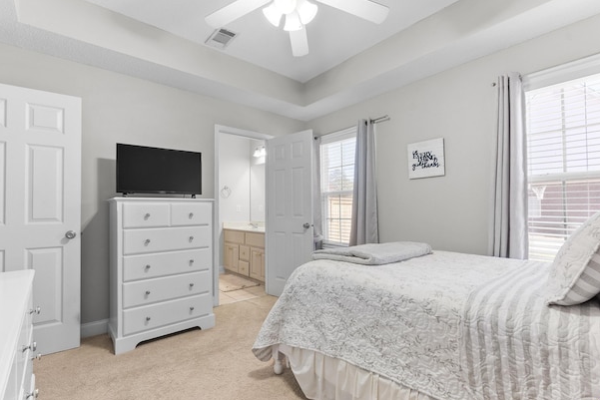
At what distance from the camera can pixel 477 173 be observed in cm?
268

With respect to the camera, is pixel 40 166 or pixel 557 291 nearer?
pixel 557 291

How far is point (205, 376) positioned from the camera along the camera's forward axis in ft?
6.40

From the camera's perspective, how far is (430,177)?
3.01 metres

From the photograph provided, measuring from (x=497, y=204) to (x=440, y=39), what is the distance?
1439 millimetres

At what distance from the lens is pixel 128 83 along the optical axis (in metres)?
2.94

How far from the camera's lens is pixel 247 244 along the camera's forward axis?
476cm

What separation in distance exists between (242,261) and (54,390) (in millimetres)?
3108

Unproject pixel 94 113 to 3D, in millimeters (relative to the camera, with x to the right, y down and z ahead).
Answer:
(-1858, -784, 2751)

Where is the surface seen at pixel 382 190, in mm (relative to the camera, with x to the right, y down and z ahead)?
(947, -113, 3453)

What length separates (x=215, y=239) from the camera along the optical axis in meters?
3.38

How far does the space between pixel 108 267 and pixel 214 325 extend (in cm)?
111

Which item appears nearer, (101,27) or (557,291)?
(557,291)

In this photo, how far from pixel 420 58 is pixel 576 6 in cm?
101

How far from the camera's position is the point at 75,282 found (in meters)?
2.41

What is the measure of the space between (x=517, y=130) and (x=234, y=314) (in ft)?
10.0

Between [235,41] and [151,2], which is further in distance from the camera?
[235,41]

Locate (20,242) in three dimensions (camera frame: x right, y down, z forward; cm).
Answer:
(-203, 31, 220)

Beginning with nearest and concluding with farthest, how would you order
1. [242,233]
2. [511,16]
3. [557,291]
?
[557,291], [511,16], [242,233]

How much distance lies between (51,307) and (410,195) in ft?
10.9

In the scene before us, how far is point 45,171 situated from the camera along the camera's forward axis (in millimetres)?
2324

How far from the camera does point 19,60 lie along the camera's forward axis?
2.43 meters

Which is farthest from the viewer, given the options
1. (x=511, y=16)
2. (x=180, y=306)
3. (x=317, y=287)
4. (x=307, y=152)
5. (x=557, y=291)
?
(x=307, y=152)
